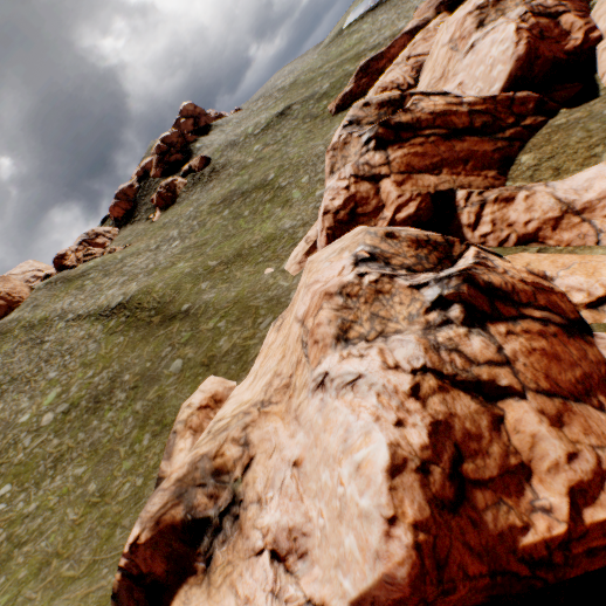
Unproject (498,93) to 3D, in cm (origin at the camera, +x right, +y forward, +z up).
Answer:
(1376, 2682, 1495)

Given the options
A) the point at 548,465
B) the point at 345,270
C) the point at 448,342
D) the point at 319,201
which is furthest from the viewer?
the point at 319,201

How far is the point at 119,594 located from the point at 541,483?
16776mm

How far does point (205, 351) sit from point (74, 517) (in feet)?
40.6

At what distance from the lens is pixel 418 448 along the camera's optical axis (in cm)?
994

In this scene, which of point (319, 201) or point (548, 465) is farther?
point (319, 201)

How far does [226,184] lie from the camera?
173 feet

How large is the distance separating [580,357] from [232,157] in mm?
55907

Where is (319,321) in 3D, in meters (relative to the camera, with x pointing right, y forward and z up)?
(0.62, 15.25, -0.69)

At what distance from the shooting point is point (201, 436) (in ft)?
64.8

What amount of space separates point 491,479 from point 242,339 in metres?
18.4

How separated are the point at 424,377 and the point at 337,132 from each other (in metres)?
24.1

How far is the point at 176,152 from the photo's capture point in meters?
66.5

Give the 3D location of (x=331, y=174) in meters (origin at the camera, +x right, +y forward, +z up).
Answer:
(2.04, 27.66, 9.62)

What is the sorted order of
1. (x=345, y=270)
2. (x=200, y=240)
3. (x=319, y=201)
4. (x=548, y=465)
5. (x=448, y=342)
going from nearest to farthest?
(x=548, y=465) < (x=448, y=342) < (x=345, y=270) < (x=319, y=201) < (x=200, y=240)

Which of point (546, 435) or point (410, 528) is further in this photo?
point (546, 435)

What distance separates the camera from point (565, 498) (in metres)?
9.82

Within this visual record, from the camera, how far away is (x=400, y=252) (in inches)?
653

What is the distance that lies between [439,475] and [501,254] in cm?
1386

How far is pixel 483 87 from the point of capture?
28.0 meters

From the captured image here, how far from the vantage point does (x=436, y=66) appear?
34.2 meters

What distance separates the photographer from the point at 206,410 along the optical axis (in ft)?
69.5

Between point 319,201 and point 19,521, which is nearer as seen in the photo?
point 19,521
